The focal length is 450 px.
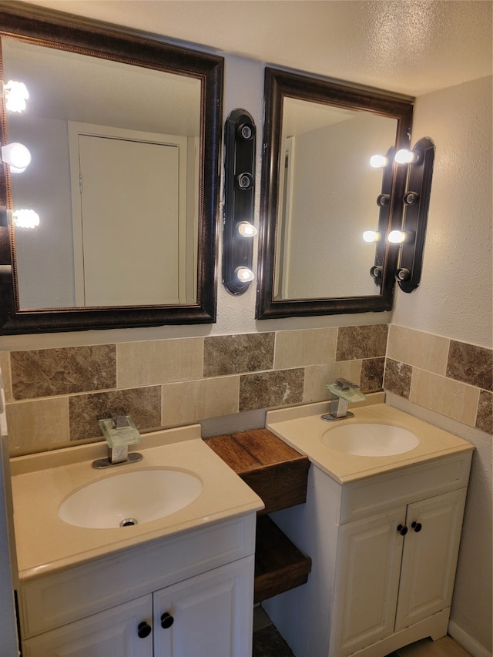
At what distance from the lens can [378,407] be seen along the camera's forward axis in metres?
2.01

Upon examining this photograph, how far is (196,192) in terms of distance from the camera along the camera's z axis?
1.51 m

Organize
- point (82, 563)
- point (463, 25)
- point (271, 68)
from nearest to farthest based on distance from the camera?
point (82, 563)
point (463, 25)
point (271, 68)

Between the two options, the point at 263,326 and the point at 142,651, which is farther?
the point at 263,326

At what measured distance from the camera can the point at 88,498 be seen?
1348 mm

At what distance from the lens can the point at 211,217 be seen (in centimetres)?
153

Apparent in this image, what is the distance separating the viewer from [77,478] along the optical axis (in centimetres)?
136

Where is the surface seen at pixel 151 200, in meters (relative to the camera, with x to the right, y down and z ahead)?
(-0.31, -0.41, 1.45)

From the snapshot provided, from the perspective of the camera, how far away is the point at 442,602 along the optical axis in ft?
5.80

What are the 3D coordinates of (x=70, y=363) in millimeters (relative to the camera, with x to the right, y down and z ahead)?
(-548, 110, 1405)

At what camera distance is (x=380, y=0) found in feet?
3.67

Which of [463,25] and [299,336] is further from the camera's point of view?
[299,336]

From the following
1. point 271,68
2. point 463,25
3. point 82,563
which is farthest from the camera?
point 271,68

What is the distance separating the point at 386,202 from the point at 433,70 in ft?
1.64

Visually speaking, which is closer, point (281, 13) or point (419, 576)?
point (281, 13)

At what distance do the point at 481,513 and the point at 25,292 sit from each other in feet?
5.75

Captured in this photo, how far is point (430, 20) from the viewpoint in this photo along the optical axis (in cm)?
121

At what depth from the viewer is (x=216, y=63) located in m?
1.45

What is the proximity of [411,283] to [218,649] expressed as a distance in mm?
1484

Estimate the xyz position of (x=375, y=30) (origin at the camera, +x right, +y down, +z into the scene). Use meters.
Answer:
(0.36, -0.84, 1.27)

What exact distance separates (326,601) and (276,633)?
0.42 meters

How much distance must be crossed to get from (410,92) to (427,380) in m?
1.15

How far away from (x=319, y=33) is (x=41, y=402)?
4.48 ft
